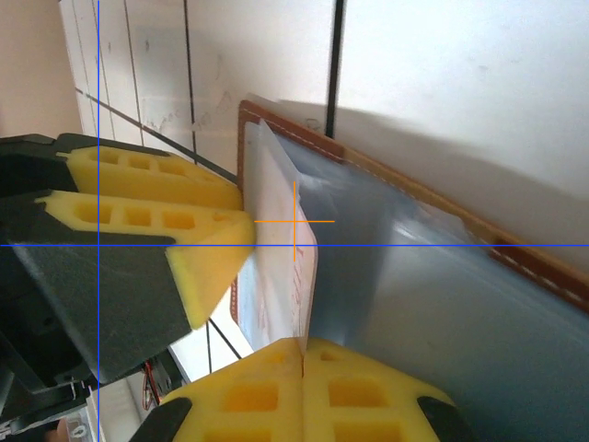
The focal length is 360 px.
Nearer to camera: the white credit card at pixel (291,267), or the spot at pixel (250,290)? The white credit card at pixel (291,267).
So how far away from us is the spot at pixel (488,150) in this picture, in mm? The depth is 67 mm.
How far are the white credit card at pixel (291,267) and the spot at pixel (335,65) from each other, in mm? approx 55 mm
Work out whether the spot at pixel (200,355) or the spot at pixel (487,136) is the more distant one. The spot at pixel (200,355) is further.
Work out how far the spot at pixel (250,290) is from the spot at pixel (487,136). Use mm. Somewhere around 105 mm.
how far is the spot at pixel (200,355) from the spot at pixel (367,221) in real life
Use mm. Around 214 mm.
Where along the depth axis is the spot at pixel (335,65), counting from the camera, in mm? About 93 mm from the camera.
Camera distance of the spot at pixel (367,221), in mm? 90 mm.
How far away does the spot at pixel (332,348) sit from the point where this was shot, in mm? I'd say 82 mm.
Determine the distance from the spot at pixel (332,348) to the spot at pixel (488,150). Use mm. It's about 52 mm.
